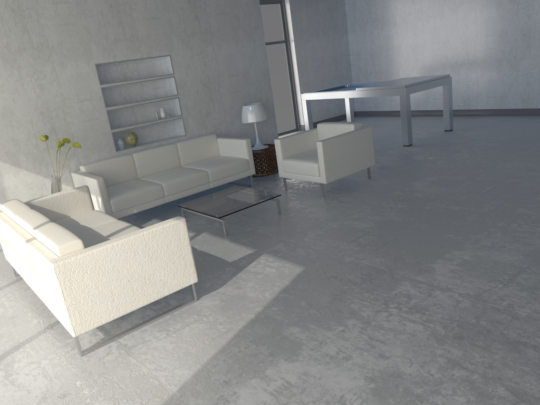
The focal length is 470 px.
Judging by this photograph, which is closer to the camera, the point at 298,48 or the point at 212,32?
the point at 212,32

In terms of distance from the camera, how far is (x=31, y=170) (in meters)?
4.87

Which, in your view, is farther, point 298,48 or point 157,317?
point 298,48

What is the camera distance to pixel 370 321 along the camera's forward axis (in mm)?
2556

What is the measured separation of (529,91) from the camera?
7423 millimetres

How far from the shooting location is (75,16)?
493 centimetres

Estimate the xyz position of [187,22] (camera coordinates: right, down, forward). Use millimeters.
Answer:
(-1014, -2206, 5746)

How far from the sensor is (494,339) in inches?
88.9

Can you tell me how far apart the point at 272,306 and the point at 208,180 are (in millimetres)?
2643

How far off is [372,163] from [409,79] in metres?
2.61

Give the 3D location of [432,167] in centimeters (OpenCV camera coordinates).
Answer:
(187, -40, 540)

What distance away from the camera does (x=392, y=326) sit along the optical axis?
2483 millimetres

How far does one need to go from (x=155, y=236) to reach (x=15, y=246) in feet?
3.95

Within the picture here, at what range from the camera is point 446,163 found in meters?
5.46

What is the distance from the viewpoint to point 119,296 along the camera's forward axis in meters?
2.68

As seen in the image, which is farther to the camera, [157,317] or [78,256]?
[157,317]

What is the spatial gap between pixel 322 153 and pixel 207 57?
2.30 m

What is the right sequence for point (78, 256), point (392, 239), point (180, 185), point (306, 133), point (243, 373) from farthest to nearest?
1. point (306, 133)
2. point (180, 185)
3. point (392, 239)
4. point (78, 256)
5. point (243, 373)

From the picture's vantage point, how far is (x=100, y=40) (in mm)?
5129

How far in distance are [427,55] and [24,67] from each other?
6.76 meters

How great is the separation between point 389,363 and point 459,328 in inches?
18.0

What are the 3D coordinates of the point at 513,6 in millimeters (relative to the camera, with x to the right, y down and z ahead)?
(3778, -3043, 7245)

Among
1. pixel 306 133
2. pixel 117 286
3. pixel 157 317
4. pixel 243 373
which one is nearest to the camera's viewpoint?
pixel 243 373
